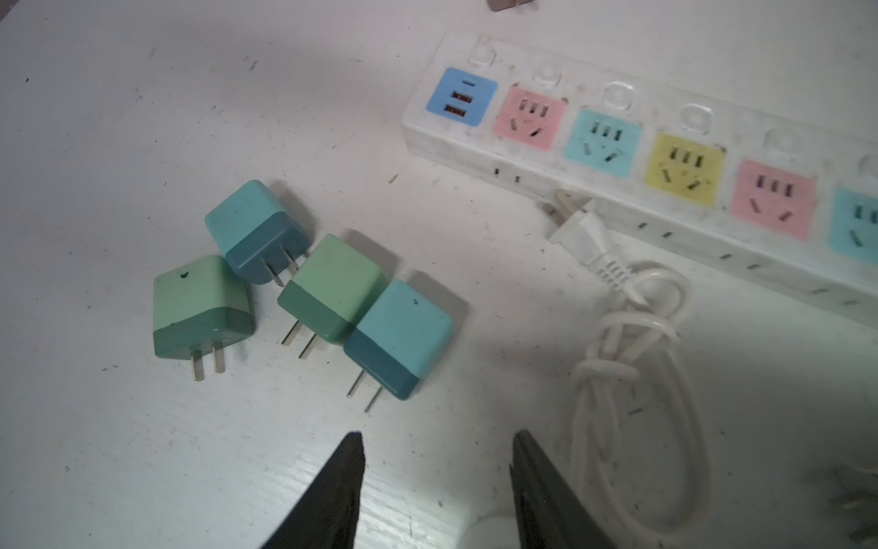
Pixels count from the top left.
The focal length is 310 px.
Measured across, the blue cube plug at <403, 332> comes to 4.2cm.
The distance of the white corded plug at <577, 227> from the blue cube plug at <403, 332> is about 10.4cm.
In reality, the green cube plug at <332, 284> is 4.3cm wide.
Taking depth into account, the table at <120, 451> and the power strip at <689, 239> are 33.1cm apart.
